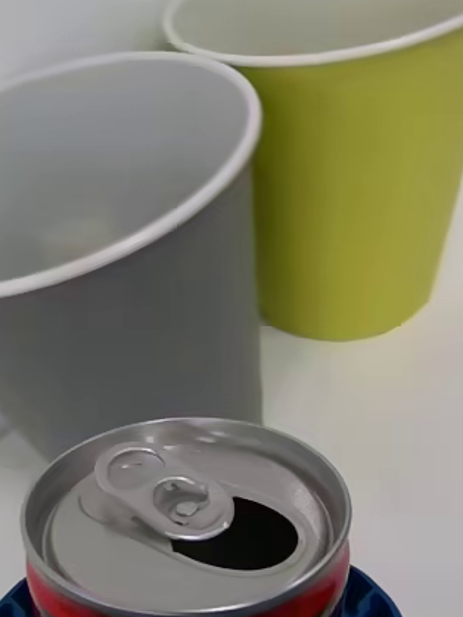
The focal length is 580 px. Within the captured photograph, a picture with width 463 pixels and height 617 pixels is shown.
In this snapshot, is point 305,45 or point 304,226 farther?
point 305,45

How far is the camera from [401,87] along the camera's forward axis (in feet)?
1.04

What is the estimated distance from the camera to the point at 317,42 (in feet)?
1.54

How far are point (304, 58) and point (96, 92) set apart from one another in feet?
0.41

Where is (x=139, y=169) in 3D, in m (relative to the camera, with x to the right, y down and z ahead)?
(-0.058, -0.086, 0.373)

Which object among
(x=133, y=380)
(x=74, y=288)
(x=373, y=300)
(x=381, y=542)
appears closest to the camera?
(x=74, y=288)

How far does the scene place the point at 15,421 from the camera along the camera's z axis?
0.30m

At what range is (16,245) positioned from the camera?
375 millimetres

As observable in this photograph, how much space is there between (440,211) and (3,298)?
1.012ft

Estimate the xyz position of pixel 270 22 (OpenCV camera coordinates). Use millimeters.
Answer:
(28, -208, 453)

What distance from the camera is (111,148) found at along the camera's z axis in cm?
37.0

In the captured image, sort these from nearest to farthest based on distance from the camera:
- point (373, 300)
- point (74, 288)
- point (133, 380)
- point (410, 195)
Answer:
point (74, 288), point (133, 380), point (410, 195), point (373, 300)

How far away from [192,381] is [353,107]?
16.6 cm

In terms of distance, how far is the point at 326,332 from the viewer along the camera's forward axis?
18.29 inches

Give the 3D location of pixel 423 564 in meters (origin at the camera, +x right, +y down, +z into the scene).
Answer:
(0.113, 0.149, 0.328)

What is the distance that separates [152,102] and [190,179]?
4.8cm

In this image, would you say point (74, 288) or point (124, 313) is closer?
point (74, 288)

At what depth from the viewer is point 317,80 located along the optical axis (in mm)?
309

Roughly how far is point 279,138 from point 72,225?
0.15 m

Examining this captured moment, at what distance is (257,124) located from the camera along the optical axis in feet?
0.86

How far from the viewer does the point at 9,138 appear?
352 millimetres

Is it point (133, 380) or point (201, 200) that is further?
point (133, 380)

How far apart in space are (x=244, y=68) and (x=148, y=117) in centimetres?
6.6
